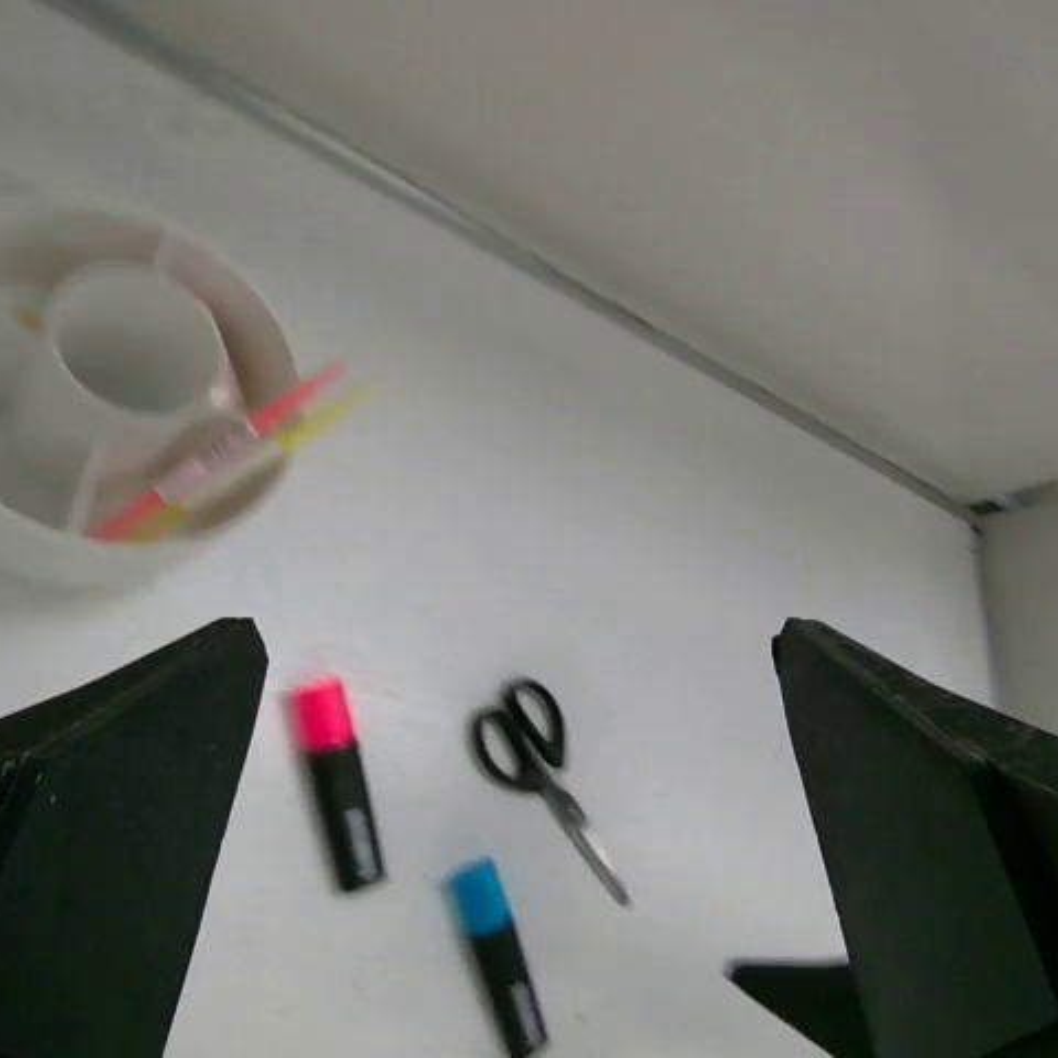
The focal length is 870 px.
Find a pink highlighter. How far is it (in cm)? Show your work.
Position in the image: (329, 743)
Edge pixels: (314, 685), (363, 887)
Size in pixels = √((363 − 314)² + (887 − 685)²) = 208 px
Real size ≈ 10.3 cm
Depth = focal length × real size / size in pixels = 870 × 10.3 / 208 = 43.1 cm
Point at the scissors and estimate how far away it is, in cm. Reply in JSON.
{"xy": [530, 721], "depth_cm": 52.3}
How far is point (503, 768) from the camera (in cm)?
51.0
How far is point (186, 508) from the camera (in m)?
0.360
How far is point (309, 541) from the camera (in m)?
0.472
